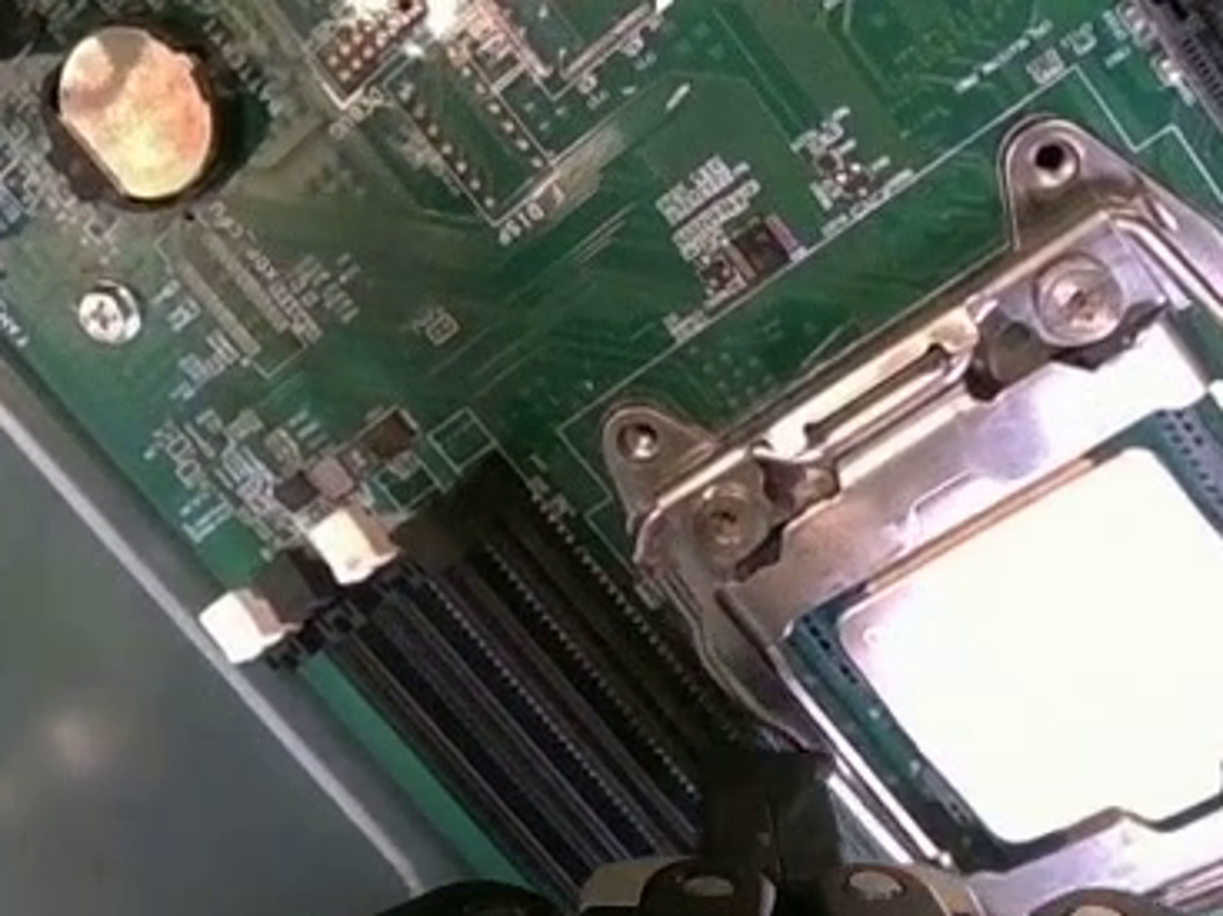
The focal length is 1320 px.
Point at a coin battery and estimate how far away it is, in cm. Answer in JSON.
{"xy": [134, 114], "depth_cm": 15.0}
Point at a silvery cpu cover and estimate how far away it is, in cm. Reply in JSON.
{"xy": [918, 424], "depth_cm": 14.2}
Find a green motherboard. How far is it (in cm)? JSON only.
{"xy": [588, 44], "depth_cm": 14.1}
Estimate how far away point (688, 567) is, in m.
0.156
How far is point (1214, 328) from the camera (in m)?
0.134
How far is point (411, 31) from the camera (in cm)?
14.4
